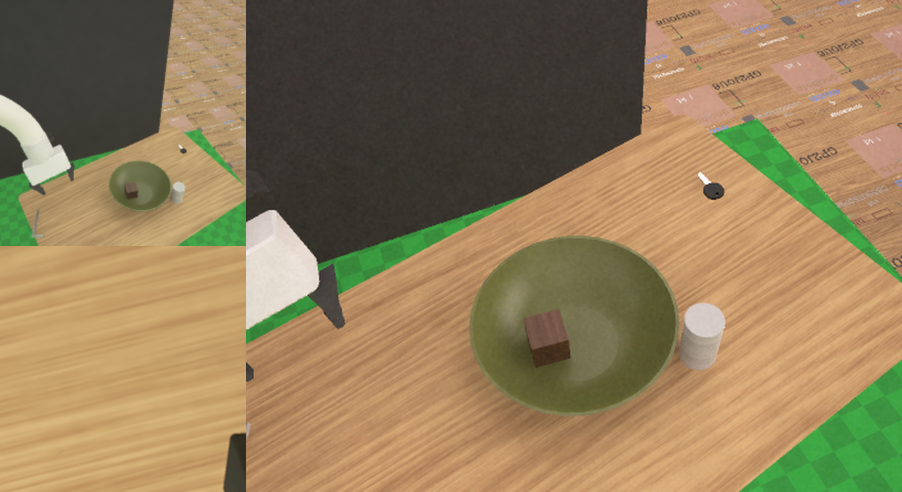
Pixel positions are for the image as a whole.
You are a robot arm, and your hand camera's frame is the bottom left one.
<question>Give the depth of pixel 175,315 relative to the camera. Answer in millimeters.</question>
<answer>199 mm</answer>
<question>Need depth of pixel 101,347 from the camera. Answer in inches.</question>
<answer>7.9 in</answer>
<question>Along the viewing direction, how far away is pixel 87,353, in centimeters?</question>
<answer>20.1 cm</answer>
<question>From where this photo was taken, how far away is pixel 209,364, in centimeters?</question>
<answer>21.9 cm</answer>
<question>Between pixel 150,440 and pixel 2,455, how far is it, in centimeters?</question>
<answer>5.0 cm</answer>
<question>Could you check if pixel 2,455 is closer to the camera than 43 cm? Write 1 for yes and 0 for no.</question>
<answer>1</answer>
